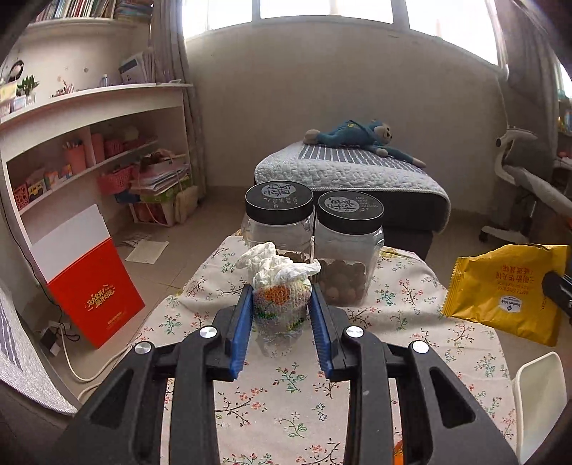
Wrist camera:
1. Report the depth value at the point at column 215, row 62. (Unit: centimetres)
89.9
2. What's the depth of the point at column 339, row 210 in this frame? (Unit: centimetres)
27.2
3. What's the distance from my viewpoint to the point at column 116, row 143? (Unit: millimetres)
814
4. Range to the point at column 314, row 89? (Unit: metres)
0.914
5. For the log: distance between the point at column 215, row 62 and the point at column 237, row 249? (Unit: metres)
1.120
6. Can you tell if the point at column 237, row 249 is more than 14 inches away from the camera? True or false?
True.
